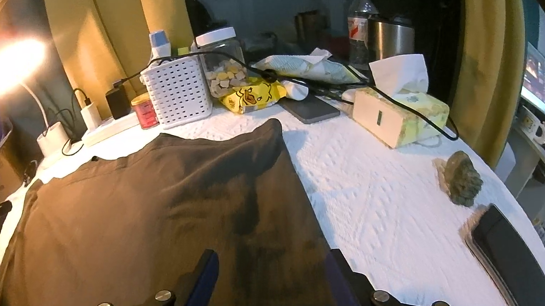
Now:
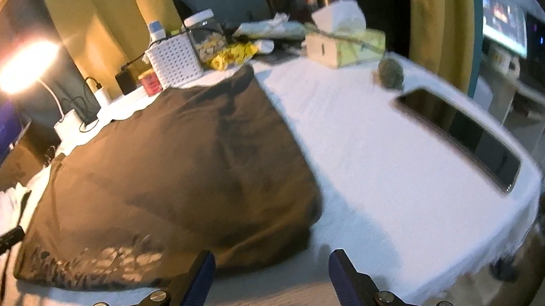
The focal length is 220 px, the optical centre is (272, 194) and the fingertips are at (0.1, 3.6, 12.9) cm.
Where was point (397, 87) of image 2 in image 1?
[468, 202]
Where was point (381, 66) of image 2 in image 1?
[454, 166]
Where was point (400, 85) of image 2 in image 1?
[471, 201]
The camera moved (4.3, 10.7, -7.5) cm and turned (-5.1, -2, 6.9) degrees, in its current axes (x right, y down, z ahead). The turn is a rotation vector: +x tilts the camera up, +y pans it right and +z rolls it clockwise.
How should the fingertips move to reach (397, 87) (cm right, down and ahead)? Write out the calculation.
Match in image 1: (468, 202)
Lens distortion: too large to triangulate
Depth by eye ≈ 22.2 cm
Right of the camera ≈ 16.0 cm
Down from the camera ≈ -13.7 cm
Offset = (right, down, depth) - fingertips = (16.0, -13.7, 22.2) - (0.1, 3.6, 12.9) = (15.9, -17.3, 9.3) cm
Between the fingers? no
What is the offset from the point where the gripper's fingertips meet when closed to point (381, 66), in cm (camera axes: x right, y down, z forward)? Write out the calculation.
Match in image 1: (454, 166)
Lens distortion: too large to triangulate
Depth by eye ≈ 22.7 cm
Right of the camera ≈ 14.5 cm
Down from the camera ≈ -16.9 cm
Offset = (right, down, depth) - fingertips = (14.5, -16.9, 22.7) - (0.1, 3.6, 12.9) = (14.4, -20.5, 9.8) cm
Between the fingers? no
